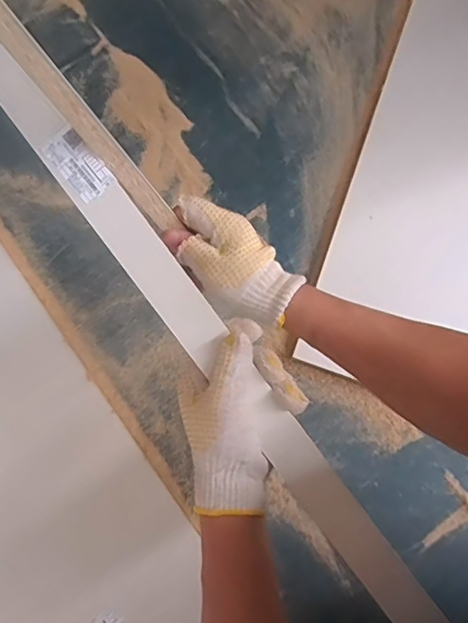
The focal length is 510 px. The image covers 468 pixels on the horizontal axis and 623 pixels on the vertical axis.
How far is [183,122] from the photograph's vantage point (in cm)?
79.8

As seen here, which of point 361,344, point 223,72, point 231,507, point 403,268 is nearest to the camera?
point 231,507

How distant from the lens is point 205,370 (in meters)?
0.416

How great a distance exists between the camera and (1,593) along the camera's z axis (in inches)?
23.34

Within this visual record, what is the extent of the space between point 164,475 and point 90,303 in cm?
26.4

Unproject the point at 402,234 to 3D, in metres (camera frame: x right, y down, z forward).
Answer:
(0.240, -0.109, 0.755)

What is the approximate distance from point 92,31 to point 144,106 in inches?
6.36

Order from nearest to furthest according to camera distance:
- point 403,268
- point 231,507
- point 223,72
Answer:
point 231,507, point 403,268, point 223,72

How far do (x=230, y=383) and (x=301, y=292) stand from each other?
0.133m

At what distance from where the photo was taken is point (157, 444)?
2.206ft

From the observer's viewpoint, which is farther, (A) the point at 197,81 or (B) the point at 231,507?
(A) the point at 197,81

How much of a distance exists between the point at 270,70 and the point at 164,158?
226 mm

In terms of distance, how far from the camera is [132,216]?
0.416 m

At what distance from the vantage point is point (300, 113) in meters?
0.813

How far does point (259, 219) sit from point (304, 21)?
1.170 feet

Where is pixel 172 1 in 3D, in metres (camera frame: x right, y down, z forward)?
(-0.102, -0.508, 0.856)

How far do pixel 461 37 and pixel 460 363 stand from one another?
0.650 metres

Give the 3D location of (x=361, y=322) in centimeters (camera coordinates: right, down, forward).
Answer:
(11.2, 1.0, 45.9)

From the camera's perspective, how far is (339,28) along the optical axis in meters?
0.857

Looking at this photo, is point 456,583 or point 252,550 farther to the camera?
point 456,583

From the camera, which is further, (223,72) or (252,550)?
(223,72)

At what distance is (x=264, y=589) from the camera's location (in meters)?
0.394

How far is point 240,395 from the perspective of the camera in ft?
1.304
